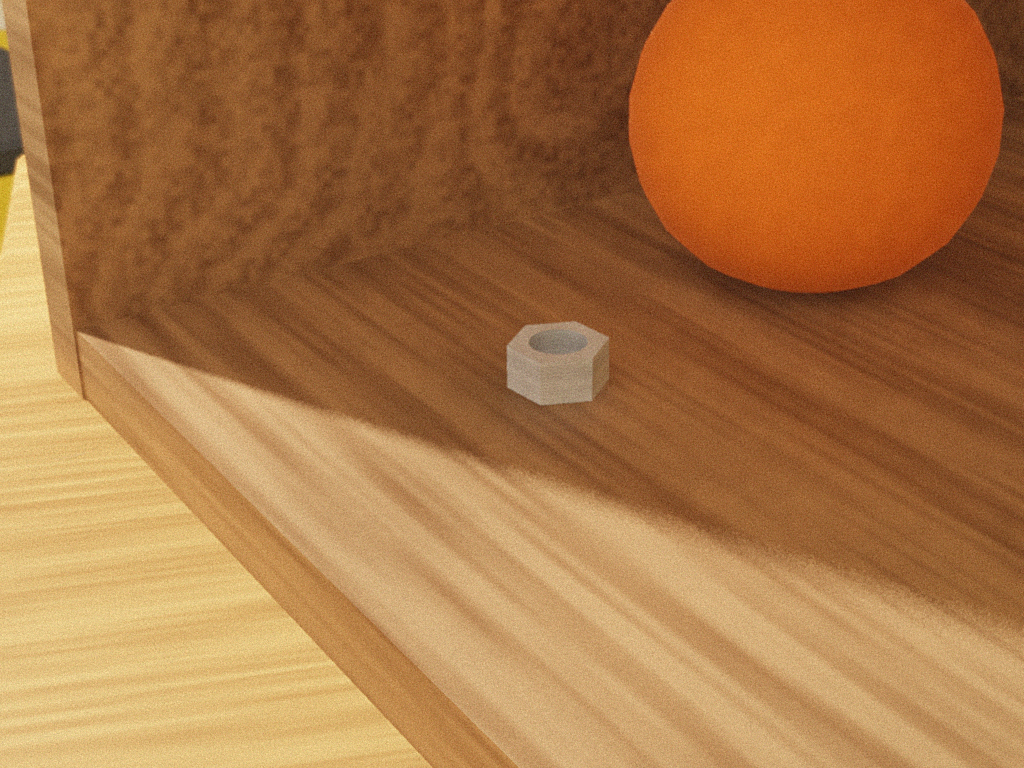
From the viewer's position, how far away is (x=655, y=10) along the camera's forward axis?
383 mm

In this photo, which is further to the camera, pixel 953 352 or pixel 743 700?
pixel 953 352

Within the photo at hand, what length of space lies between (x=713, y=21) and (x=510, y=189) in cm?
7.8

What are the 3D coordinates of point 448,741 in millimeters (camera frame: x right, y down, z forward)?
(-9, 48, 231)

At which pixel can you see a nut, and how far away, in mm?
(558,363), 299 mm

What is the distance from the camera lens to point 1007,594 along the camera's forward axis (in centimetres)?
24.7

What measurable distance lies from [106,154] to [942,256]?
6.75 inches

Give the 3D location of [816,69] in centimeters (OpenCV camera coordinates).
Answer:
(5.4, -5.6, 30.4)

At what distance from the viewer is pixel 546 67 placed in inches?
14.68

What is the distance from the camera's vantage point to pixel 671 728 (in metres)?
0.221

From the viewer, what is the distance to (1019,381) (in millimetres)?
308

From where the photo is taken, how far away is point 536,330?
310 mm

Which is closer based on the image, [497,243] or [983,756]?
[983,756]

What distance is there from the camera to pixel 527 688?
0.751 ft

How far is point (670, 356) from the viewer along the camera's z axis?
0.320 metres

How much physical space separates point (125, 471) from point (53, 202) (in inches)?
2.10

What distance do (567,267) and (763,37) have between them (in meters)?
0.072

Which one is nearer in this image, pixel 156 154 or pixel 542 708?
pixel 542 708
